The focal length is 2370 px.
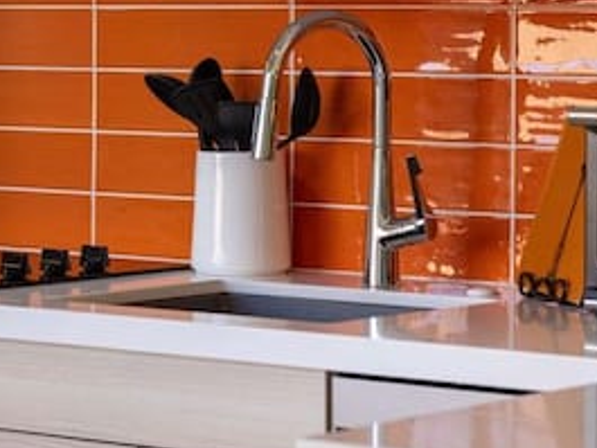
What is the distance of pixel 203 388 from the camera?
307cm

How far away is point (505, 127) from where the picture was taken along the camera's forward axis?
3.59 metres

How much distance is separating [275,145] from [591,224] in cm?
71

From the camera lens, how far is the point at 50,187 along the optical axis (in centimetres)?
409

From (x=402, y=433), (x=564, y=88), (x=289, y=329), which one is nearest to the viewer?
(x=402, y=433)

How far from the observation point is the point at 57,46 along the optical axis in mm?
4061

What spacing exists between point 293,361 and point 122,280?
694 mm

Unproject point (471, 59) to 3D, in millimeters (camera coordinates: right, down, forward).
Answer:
(264, -250, 3608)

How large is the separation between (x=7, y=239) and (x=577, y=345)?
5.09ft

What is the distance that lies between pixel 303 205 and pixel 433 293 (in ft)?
1.34

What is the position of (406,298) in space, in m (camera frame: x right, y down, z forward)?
(0.16, 0.11, 3.46)

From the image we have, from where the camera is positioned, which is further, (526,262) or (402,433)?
(526,262)

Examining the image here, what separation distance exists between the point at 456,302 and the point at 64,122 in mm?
950

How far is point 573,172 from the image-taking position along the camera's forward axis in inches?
129

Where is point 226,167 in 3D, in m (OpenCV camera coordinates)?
(-0.11, -0.09, 3.62)

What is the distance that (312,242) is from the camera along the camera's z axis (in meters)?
3.80

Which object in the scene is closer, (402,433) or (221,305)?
(402,433)

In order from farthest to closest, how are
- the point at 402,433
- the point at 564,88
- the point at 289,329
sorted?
the point at 564,88, the point at 289,329, the point at 402,433

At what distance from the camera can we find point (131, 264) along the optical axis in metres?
3.84

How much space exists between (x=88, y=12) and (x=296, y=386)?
121 cm

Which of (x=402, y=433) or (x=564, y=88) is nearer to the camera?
(x=402, y=433)

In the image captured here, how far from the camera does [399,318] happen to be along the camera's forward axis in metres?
3.14

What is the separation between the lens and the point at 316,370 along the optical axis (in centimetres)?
297
